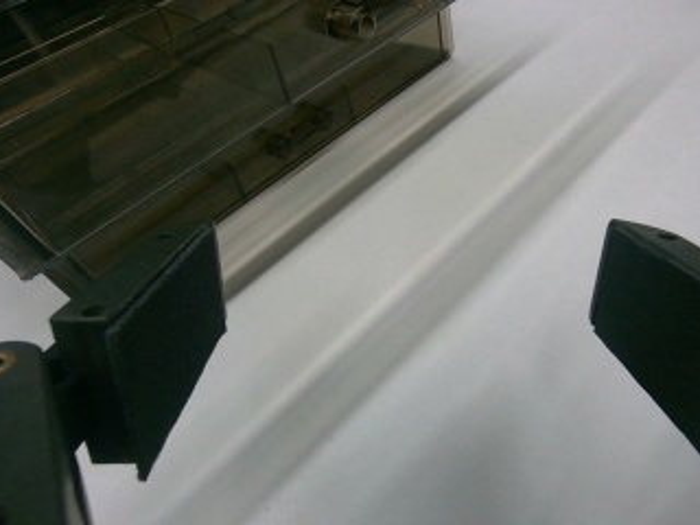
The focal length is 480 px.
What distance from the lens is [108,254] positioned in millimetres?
192

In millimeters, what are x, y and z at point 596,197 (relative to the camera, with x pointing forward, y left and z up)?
(176, -94, 25)

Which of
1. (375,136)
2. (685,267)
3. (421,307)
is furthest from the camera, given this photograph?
(375,136)

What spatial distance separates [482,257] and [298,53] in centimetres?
12.2

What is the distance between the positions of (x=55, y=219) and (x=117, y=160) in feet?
0.098

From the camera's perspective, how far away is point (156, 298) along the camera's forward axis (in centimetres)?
7.6

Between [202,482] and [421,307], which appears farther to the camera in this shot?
[421,307]

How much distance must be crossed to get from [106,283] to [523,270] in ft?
0.426

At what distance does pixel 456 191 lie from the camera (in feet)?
0.651

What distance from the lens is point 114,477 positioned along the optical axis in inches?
5.78

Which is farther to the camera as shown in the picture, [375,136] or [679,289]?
[375,136]

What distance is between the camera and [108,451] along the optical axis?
7.1 centimetres

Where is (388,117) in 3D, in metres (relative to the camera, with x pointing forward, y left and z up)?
(0.253, -0.021, 0.078)

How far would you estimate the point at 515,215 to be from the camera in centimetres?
18.0

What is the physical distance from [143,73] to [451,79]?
0.163m

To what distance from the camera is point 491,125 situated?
0.738 feet

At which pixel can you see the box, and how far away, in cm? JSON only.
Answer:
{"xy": [165, 108], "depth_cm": 18.5}

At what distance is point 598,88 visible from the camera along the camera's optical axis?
8.85 inches
